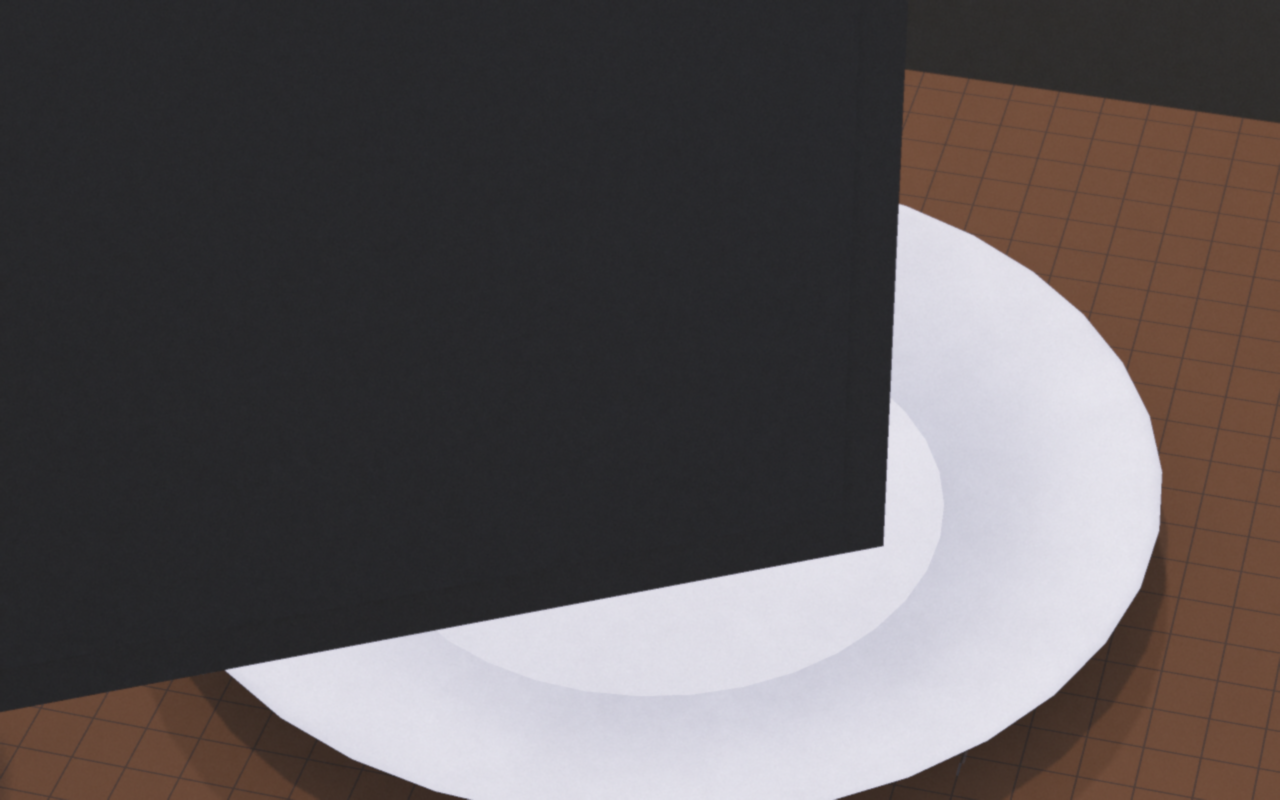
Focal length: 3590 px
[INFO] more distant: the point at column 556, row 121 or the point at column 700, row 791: the point at column 700, row 791
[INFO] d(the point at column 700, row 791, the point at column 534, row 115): 257 millimeters
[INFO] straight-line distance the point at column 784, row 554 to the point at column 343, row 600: 87 millimeters
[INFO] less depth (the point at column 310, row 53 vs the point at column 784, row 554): the point at column 310, row 53
